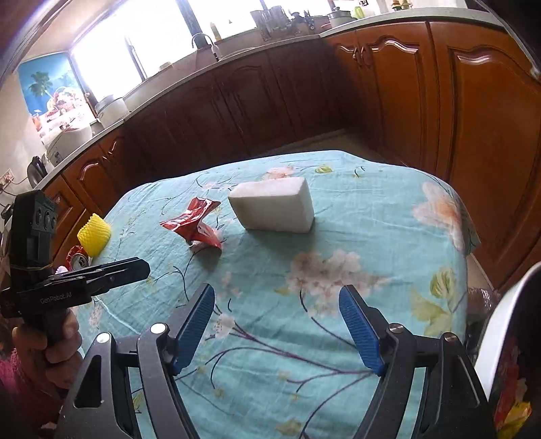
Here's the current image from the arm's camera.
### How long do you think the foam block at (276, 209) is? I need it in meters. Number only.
0.08

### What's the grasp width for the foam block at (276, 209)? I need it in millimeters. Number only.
50

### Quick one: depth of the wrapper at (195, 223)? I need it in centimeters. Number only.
20

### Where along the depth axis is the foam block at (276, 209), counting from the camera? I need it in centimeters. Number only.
19

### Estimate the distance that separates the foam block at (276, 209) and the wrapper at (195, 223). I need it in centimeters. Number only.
8

